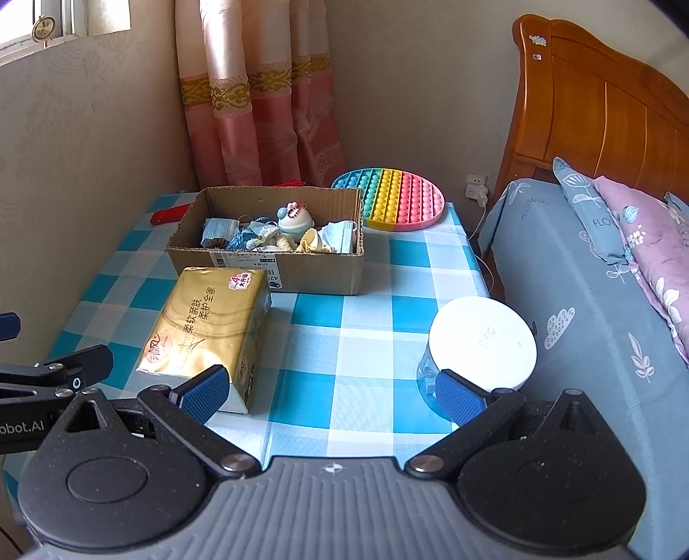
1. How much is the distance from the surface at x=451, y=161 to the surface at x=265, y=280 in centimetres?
108.9
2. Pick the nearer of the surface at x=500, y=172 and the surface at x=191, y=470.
surface at x=191, y=470
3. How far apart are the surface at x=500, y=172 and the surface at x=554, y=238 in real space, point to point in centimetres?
45.2
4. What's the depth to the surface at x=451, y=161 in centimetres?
112.4
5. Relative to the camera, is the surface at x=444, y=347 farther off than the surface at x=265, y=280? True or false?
false
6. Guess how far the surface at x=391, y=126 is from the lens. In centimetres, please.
105.0
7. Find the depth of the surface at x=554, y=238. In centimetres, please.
69.2
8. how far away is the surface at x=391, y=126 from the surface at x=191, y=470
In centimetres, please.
122.1
